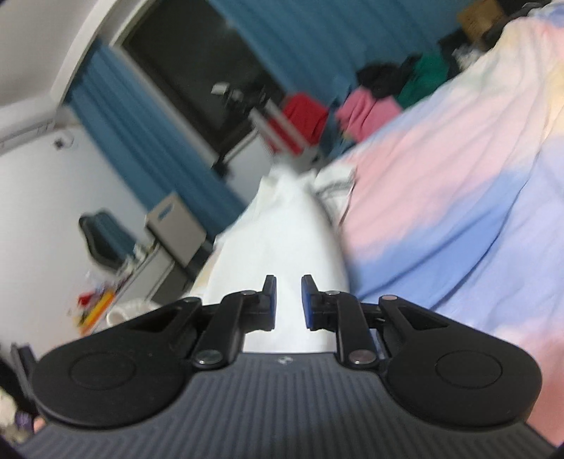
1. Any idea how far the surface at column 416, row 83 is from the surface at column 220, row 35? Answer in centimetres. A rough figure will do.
142cm
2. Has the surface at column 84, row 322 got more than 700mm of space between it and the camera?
yes
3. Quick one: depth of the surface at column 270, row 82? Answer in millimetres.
1630mm
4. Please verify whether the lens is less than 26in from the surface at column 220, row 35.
no
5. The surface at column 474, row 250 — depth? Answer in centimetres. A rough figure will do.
19cm
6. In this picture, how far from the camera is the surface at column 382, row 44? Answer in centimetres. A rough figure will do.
124cm
